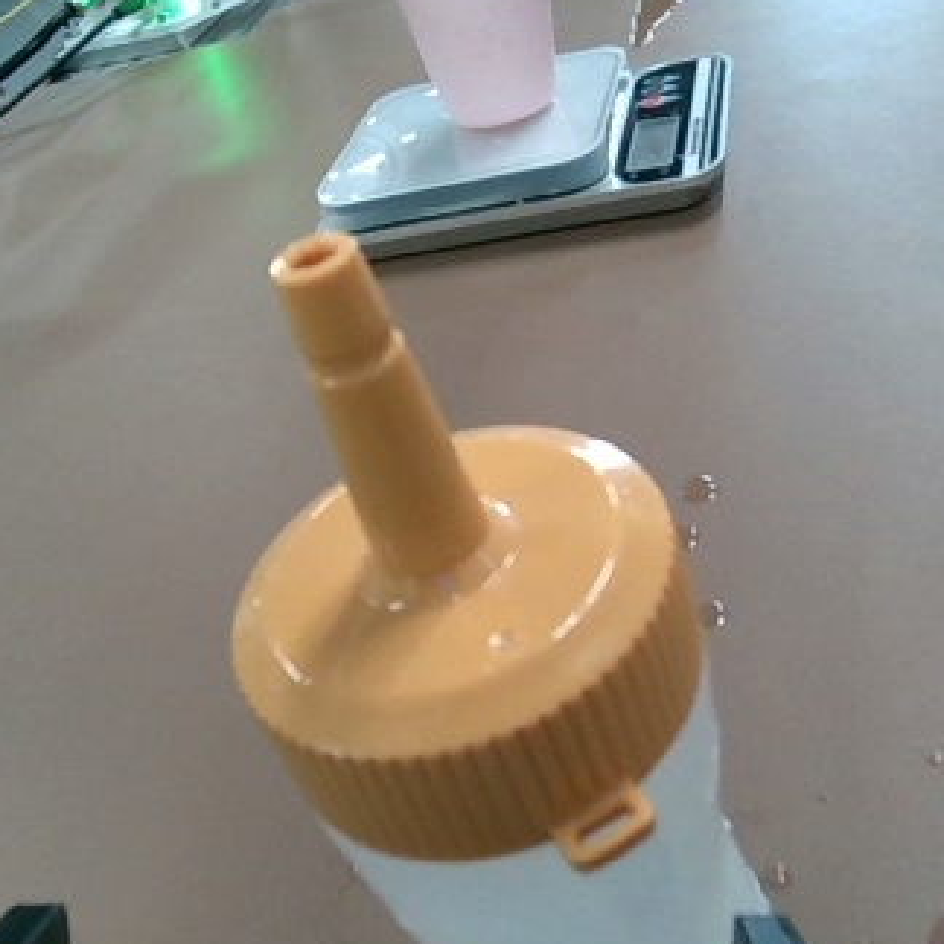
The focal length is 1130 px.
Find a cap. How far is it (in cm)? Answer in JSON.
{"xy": [467, 645], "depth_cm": 11.4}
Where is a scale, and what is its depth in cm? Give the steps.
Location: (630, 144)
Edge pixels: (320, 182), (725, 114)
Span in pixels = √((725 − 320)² + (182 − 114)²) = 411 px
Physical span ≈ 20.2 cm
Distance = focal length × physical span ÷ span in pixels = 1130 × 20.2 ÷ 411 = 55.5 cm
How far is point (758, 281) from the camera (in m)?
0.46
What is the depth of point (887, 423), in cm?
37.0
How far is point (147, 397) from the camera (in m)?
0.53
